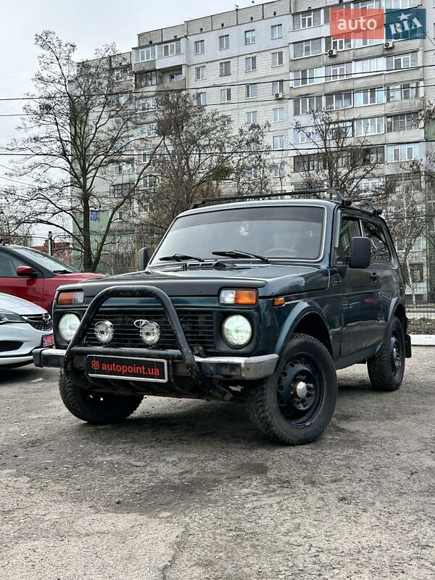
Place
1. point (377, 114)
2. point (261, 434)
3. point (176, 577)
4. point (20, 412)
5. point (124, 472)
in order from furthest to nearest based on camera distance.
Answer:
1. point (377, 114)
2. point (20, 412)
3. point (261, 434)
4. point (124, 472)
5. point (176, 577)

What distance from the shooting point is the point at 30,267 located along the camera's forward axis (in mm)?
10133

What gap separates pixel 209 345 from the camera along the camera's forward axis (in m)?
4.34

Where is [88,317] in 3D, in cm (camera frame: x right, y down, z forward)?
(-92, 20, 462)

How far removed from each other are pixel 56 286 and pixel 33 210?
21.9 m

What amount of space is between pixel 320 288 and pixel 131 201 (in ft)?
94.2

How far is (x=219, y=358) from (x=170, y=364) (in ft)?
1.10

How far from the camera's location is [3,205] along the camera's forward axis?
30078 mm

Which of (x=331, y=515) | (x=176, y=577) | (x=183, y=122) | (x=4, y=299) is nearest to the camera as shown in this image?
(x=176, y=577)

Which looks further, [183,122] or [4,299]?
[183,122]

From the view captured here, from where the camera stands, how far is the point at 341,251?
229 inches

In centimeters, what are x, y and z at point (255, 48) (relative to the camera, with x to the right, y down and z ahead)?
(354, -2239, 6016)

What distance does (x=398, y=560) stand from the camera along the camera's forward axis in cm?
282

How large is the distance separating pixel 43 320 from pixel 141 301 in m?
4.74

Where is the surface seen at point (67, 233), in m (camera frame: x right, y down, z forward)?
(-7.33, -2.74, 31.56)

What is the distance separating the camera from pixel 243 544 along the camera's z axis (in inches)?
118

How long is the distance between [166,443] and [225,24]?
62961mm

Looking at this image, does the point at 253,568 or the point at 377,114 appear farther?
the point at 377,114

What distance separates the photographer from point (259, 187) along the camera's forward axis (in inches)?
1257

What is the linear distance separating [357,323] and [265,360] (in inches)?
81.3

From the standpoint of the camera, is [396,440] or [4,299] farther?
[4,299]

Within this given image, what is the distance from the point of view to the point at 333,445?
4754 millimetres

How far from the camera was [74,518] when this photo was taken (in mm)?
3395
